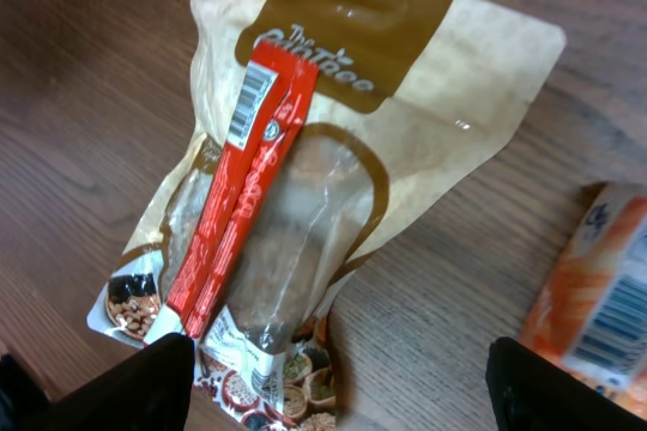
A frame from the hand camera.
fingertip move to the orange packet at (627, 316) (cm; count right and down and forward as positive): [6.9, -1.0, 0.3]
